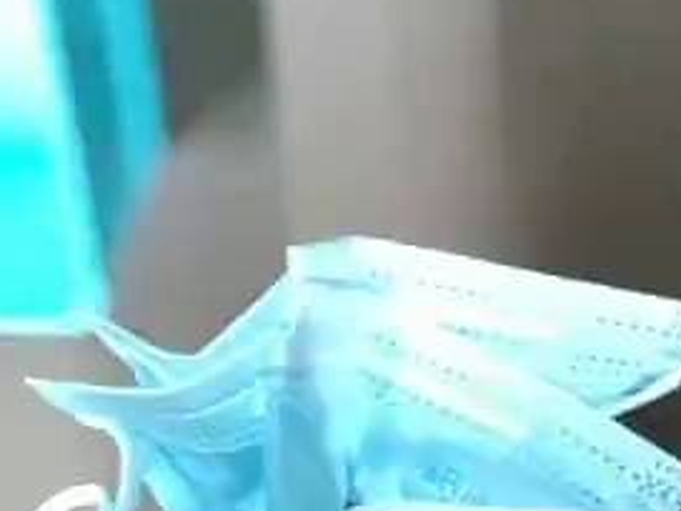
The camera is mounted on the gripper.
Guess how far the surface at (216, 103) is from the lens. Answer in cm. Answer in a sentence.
The distance from the camera to the surface at (216, 103) is 34.9 cm.

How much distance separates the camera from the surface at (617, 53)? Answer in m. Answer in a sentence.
Relative to the camera, the surface at (617, 53) sits at a depth of 0.324 m.

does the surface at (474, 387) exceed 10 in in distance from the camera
No

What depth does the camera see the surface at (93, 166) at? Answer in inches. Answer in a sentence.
The surface at (93, 166) is at a depth of 10.9 in.

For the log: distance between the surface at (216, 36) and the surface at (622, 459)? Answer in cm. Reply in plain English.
Straight-line distance, the surface at (216, 36) to the surface at (622, 459): 23.2 cm.

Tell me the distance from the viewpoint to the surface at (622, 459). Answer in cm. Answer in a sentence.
The depth of the surface at (622, 459) is 15.0 cm.

